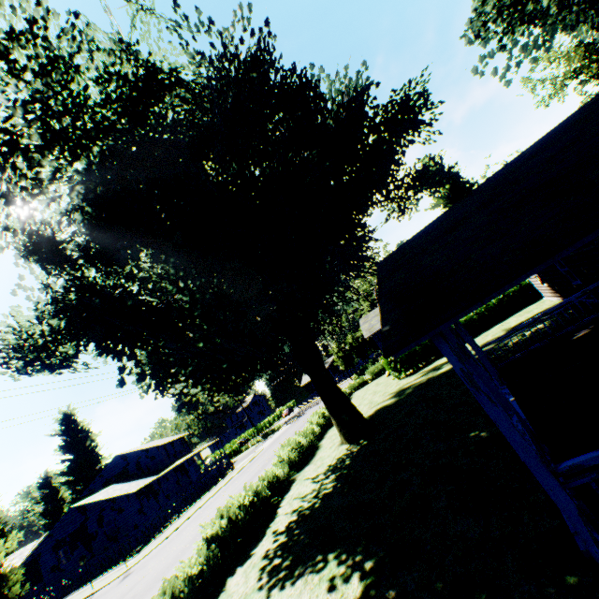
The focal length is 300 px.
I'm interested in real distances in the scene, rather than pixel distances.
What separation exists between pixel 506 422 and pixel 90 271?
14.9 metres

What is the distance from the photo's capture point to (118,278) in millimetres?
12273

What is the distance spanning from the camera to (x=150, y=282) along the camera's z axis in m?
9.62

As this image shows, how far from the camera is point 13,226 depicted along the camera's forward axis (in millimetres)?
10227

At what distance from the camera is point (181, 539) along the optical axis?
768 inches

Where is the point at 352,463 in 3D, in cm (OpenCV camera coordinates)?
(231, 717, 1308)

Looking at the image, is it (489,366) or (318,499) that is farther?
(318,499)

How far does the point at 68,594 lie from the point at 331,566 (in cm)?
3315

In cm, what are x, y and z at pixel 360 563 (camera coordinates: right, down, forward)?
(136, 585, 663)

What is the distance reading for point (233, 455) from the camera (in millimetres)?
56844

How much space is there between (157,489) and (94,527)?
722 centimetres

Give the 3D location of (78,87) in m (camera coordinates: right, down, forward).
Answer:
(-8.50, -8.14, 11.50)

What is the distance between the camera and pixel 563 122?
300 inches

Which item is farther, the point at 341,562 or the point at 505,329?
the point at 505,329

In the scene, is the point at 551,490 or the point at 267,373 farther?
the point at 267,373

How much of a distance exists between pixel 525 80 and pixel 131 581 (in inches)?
2365

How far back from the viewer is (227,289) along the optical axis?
10.5 metres

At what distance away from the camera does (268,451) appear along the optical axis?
34250 mm

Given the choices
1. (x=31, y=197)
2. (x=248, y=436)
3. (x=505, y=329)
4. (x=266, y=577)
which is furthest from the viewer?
(x=248, y=436)

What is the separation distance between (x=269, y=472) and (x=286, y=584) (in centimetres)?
998

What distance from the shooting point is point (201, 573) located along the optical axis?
391 inches

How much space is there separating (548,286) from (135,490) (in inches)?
1639

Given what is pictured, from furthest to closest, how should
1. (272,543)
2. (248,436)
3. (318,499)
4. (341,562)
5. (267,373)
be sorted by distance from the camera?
(248,436)
(267,373)
(318,499)
(272,543)
(341,562)
